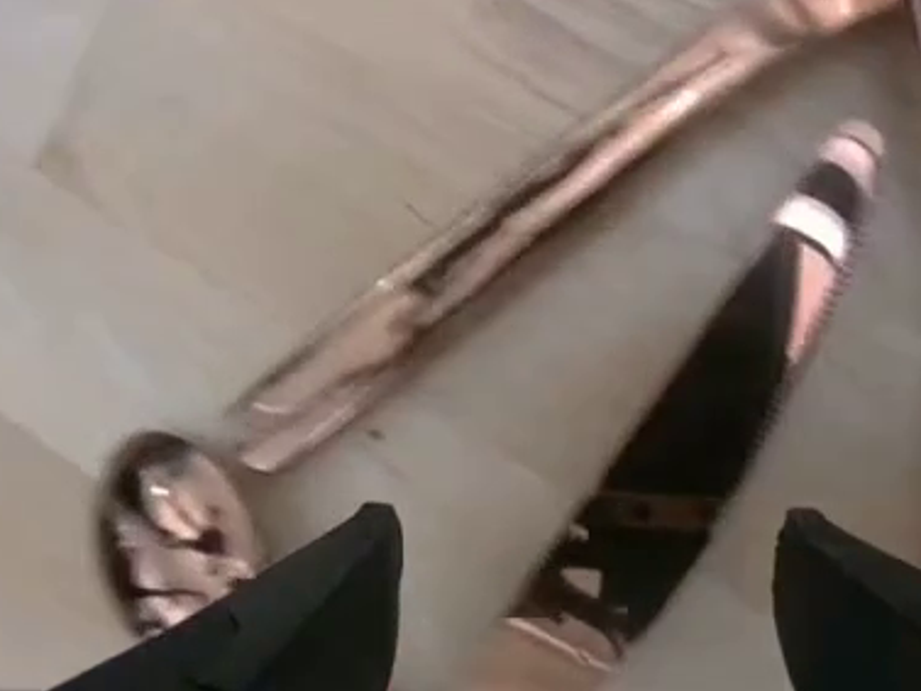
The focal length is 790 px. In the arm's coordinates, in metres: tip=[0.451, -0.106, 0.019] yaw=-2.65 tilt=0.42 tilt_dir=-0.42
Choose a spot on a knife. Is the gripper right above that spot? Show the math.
Knife: at (670, 482)
Where the gripper would land: (604, 516)
Offset right in the image ≈ 0.010 m
Offset up in the image ≈ 0.006 m
Image right, in the arm's axes = (cos(yaw), sin(yaw)) = (cos(-2.65), sin(-2.65)) = (-0.882, -0.472)
Image up, in the arm's axes = (-sin(yaw), cos(yaw)) = (0.472, -0.882)
Move = offset right × image right + offset up × image up = 0.010 × (-0.882, -0.472) + 0.006 × (0.472, -0.882) = (-0.006, -0.010) m
New position = tip + move = (0.451, -0.106) + (-0.006, -0.010) = (0.445, -0.116) m
Distance to move = √((-0.006)² + (-0.010)²) = 0.012 m
Lined up (within 0.02 m)? 0.012 < 0.02, so yes
